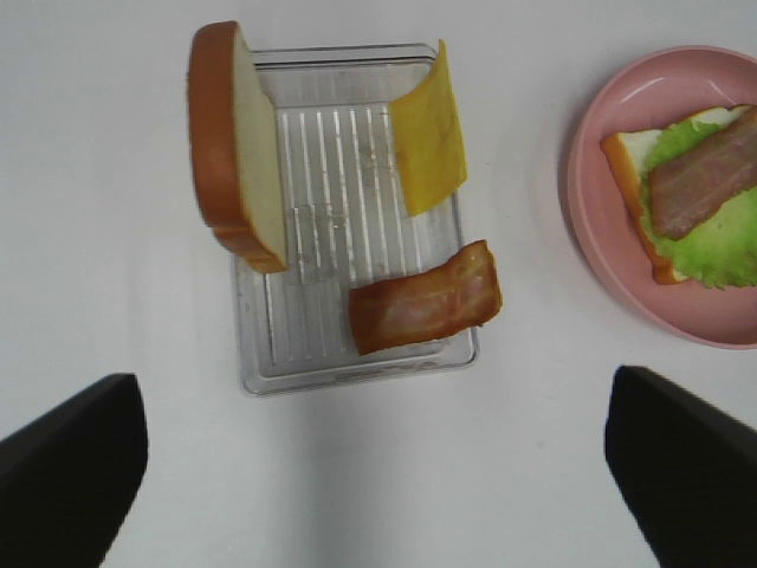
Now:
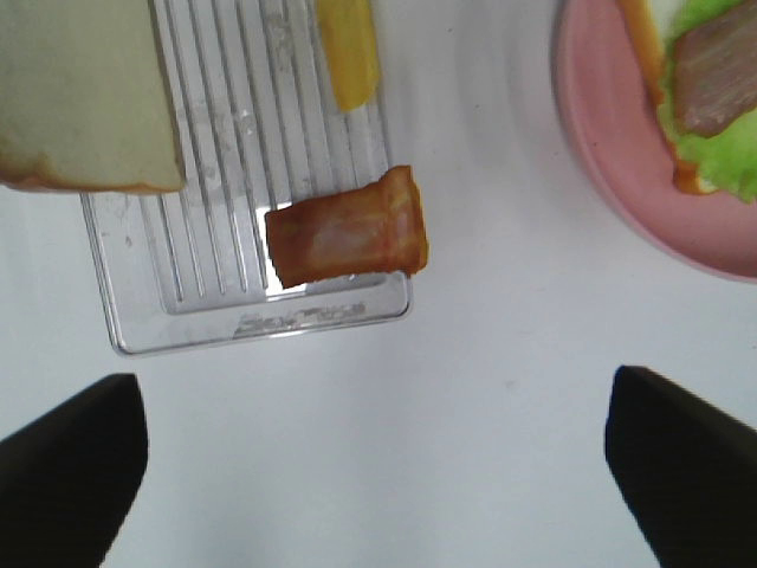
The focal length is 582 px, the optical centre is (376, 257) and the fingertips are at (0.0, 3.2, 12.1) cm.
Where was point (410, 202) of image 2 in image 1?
[486, 265]
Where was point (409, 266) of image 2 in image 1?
[480, 319]
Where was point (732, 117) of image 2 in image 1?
[691, 227]
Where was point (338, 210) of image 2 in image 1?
[406, 289]
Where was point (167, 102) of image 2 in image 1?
[282, 203]
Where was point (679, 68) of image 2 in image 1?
[653, 190]
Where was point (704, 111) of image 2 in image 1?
[672, 221]
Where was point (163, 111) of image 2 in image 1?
[281, 210]
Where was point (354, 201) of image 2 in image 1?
[419, 282]
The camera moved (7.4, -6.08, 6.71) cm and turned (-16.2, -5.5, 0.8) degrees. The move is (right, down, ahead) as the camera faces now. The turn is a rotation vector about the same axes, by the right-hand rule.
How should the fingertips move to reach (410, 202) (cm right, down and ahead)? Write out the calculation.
In image 1: (486, 265)
Lens distortion: small
With the camera's turn undone = (486, 265) rotated by (16.2, 5.5, -0.8) degrees = (550, 92)
Disparity in x = 550 - 410 = 140 px
Pixels from centre = 550 - 376 = 174 px
Depth = (focal length * move right - pixels from centre * move ahead) / disparity = (582 * 7.4 - 174 * 6.71) / 140 = (4306.8 - 1167.54) / 140 = 3139.26 / 140 = 22.4 cm
Right of the camera = (x - centre x) * depth / focal length = (410 - 376) * 22.4 / 582 = 1.3 cm
Down from the camera = (y - centre y) * depth / focal length = (202 - 257) * 22.4 / 582 = -2.1 cm
Offset = (right, down, depth) - fingertips = (1.3, -2.1, 22.4) - (0.0, 3.2, 12.1) = (1.3, -5.3, 10.3) cm
If I closed now, would that point be between the fingertips? no
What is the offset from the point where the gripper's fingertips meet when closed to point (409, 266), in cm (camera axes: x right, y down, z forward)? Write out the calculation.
In image 1: (480, 319)
Lens distortion: small
With the camera's turn undone = (480, 319) rotated by (16.2, 5.5, -0.8) degrees = (540, 151)
Disparity in x = 540 - 409 = 131 px
Pixels from centre = 540 - 376 = 164 px
Depth = (focal length * move right - pixels from centre * move ahead) / disparity = (582 * 7.4 - 164 * 6.71) / 131 = (4306.8 - 1100.44) / 131 = 3206.36 / 131 = 24.5 cm
Right of the camera = (x - centre x) * depth / focal length = (409 - 376) * 24.5 / 582 = 1.4 cm
Down from the camera = (y - centre y) * depth / focal length = (266 - 257) * 24.5 / 582 = 0.4 cm
Offset = (right, down, depth) - fingertips = (1.4, 0.4, 24.5) - (0.0, 3.2, 12.1) = (1.4, -2.8, 12.4) cm
If I closed now, would that point be between the fingertips? no
